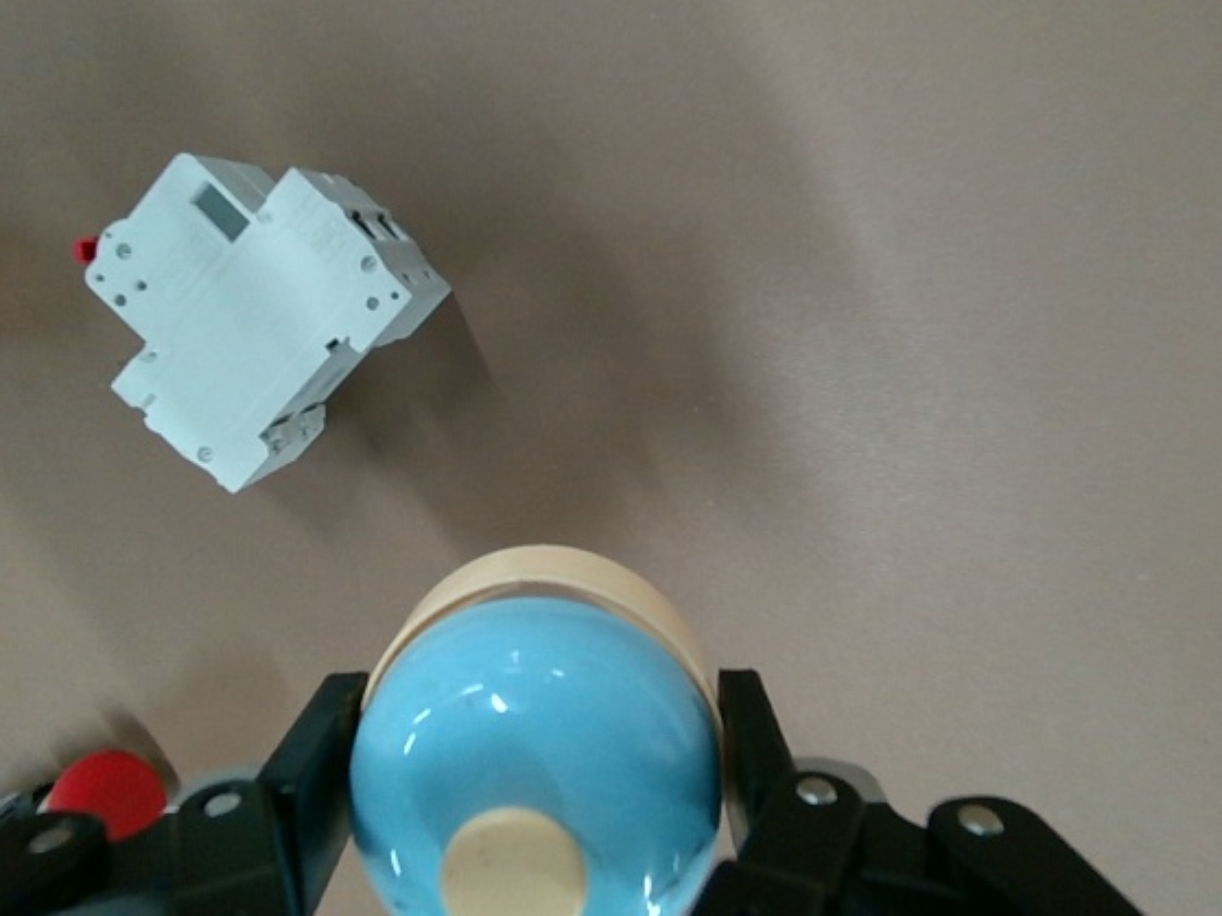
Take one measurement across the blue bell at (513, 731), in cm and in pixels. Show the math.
Physical size ≈ 5.7 cm
Edges: (357, 731), (722, 731)
Size in pixels = 722 − 357 = 365 px
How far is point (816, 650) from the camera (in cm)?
24.4
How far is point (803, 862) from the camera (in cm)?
9.4
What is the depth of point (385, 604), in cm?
25.6
